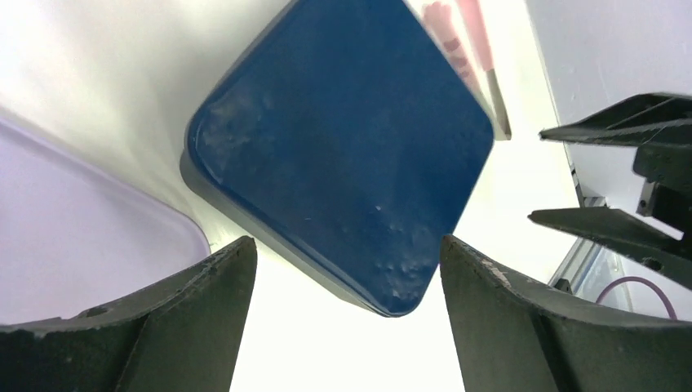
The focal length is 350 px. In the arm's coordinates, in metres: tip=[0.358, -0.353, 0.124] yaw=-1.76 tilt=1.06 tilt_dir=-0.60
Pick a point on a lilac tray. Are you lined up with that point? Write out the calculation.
Lilac tray: at (95, 241)
Where the gripper would land if it went straight down: (291, 234)
Error right in the image: about -0.089 m
Error up in the image: about -0.003 m
Image right, in the arm's axes = (cos(yaw), sin(yaw)) = (cos(-1.76), sin(-1.76)) = (-0.188, -0.982)
Image up, in the arm's axes = (-sin(yaw), cos(yaw)) = (0.982, -0.188)
Move = error right * image right + error up * image up = -0.089 * (-0.188, -0.982) + (-0.003) * (0.982, -0.188) = (0.014, 0.088) m
New position = tip + move = (0.358, -0.353) + (0.014, 0.088) = (0.372, -0.265) m
Length of the move = sqrt(0.014^2 + 0.088^2) = 0.089 m
Lined up (within 0.02 m)? 0.089 >= 0.02, so no
